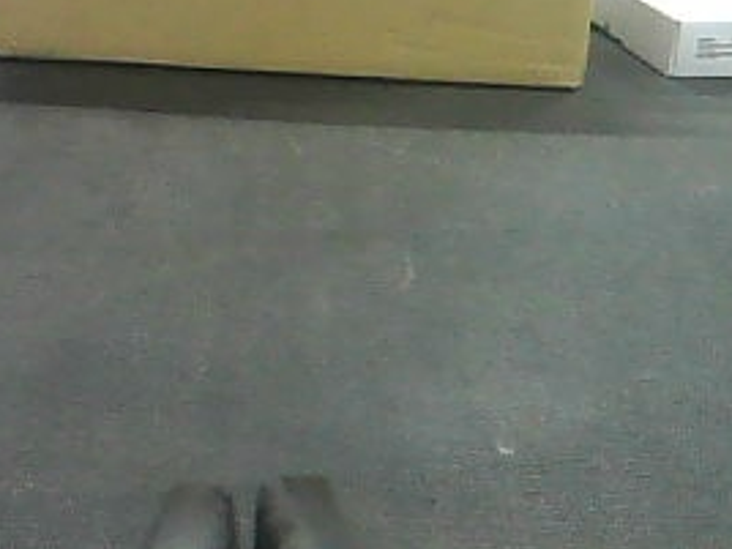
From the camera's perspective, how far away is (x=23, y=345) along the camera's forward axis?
55.9cm

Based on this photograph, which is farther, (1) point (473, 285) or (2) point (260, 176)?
(2) point (260, 176)

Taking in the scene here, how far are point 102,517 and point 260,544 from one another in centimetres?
35.1

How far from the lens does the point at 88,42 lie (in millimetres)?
984

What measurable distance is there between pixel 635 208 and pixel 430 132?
0.166 meters

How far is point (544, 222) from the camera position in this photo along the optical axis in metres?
0.736

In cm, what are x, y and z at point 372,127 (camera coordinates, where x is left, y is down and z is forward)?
(-0.4, -9.7, 88.9)

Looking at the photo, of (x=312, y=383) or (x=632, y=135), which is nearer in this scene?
(x=312, y=383)

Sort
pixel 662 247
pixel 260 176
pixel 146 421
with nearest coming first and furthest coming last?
pixel 146 421 < pixel 662 247 < pixel 260 176

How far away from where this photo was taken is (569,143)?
34.54 inches

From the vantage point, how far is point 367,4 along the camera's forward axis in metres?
0.976

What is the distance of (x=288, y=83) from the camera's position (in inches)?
38.75

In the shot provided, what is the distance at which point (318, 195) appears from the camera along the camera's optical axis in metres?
0.760

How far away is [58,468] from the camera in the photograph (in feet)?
1.550

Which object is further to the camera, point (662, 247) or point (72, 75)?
point (72, 75)

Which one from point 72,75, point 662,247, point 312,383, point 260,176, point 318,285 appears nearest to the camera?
point 312,383

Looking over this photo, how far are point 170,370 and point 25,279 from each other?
11.7 cm

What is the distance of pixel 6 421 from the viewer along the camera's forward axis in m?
0.499

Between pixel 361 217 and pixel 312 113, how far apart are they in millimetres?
199

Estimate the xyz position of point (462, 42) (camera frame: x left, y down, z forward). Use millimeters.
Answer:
(-70, -169, 987)

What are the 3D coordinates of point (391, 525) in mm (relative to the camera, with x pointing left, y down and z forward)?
(-8, 83, 454)

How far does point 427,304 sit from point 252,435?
150 millimetres

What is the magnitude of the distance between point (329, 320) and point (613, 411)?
13.3cm
